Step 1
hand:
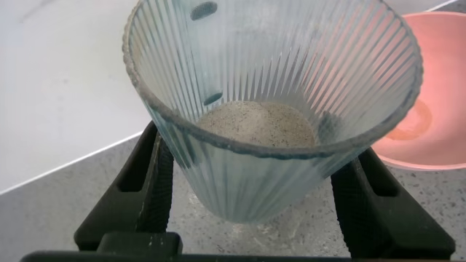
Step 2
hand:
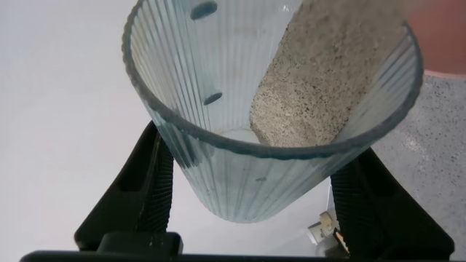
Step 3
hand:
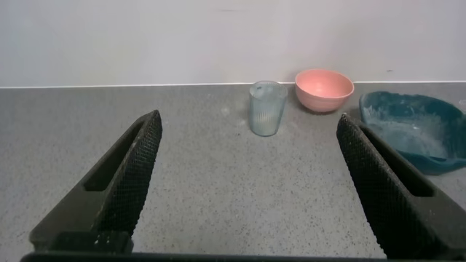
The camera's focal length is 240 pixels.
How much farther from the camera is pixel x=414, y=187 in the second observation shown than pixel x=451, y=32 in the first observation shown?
13.5 centimetres.

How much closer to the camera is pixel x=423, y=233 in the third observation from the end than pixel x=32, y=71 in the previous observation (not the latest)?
26.2 centimetres.

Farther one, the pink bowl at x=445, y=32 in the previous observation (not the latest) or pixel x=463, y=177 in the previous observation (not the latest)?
Pixel x=463, y=177 in the previous observation (not the latest).

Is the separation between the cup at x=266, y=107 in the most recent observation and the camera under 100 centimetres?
Yes.

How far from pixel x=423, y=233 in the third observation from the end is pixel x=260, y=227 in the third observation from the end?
21.9 centimetres.

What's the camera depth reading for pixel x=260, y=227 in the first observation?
26.7 centimetres.

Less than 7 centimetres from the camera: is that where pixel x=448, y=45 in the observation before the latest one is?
No.

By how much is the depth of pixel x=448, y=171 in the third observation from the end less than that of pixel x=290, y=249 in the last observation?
15.2 centimetres.

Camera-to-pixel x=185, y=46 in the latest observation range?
68.2 centimetres.

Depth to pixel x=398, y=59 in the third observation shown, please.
69.0 centimetres.

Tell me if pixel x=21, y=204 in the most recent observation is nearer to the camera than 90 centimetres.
Yes.

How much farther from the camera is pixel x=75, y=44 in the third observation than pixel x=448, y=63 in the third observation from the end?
47.0 centimetres.

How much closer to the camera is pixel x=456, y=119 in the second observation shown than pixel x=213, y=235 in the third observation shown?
17.0 centimetres.

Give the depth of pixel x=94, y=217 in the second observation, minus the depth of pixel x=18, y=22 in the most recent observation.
-58.1 centimetres.

